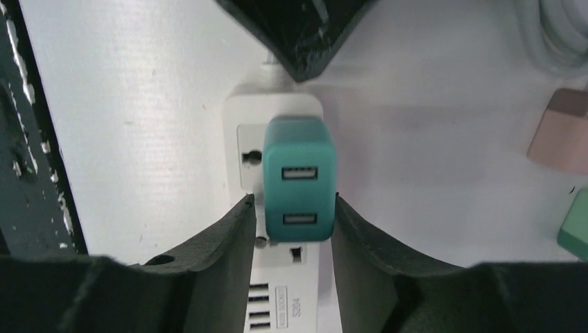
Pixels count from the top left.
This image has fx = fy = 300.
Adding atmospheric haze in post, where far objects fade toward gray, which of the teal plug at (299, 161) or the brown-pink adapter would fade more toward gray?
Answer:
the brown-pink adapter
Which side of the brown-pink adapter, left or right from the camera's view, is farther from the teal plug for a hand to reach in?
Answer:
right
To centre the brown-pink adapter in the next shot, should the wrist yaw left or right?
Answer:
right
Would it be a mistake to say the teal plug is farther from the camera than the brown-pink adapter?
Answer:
yes
